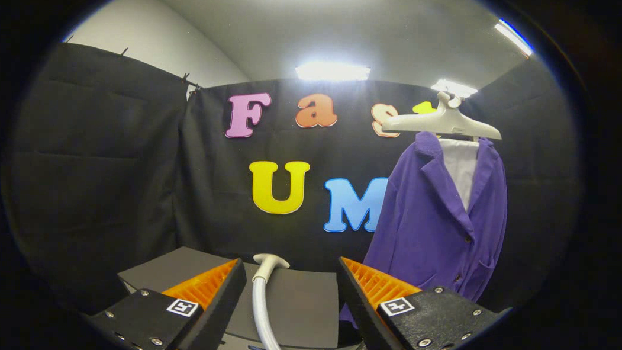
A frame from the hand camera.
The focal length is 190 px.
### Straight-line distance, the spot at pixel (203, 266) to the jacket located at (439, 224)? [meters] Roughly is fine.
It's about 0.60m.

### Say which is nearer to the lens: the spot at pixel (360, 238) or the spot at pixel (276, 74).
The spot at pixel (360, 238), by the look of it.

### Is the spot at pixel (312, 38) nearer to the camera than the jacket located at (439, 224), or the other way round?
The jacket located at (439, 224), by the look of it.

